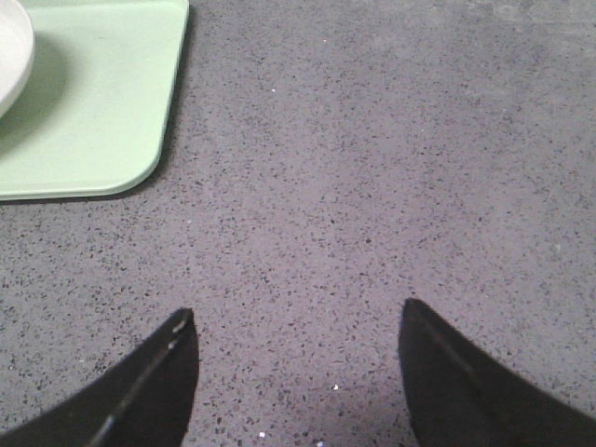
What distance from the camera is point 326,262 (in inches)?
10.94

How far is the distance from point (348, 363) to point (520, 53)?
1.031 ft

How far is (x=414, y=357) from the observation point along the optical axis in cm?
10.1

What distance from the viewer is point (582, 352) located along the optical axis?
238 mm

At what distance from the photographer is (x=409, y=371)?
0.349ft

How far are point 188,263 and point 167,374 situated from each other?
0.198m

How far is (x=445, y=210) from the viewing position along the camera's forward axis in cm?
29.7

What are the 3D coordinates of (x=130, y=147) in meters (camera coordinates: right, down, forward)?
(-0.122, -0.049, 0.343)

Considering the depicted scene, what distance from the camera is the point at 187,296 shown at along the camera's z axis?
268mm

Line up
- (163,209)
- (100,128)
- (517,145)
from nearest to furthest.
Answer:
(163,209)
(517,145)
(100,128)

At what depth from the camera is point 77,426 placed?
66 mm

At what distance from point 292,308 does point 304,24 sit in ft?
0.973

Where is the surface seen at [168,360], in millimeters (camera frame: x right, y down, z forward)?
(-24, 28, 88)

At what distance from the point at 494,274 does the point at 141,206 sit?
0.746 feet

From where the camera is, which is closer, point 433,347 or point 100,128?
point 433,347

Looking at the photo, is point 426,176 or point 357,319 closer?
point 357,319

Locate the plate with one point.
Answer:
(14, 47)

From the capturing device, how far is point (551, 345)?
0.241m
